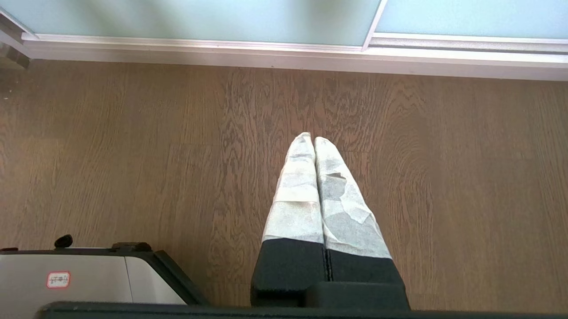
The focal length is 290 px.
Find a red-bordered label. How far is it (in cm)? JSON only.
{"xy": [58, 279], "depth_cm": 41.0}
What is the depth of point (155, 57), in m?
0.752
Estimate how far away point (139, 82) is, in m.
0.762
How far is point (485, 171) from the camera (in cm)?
71.3
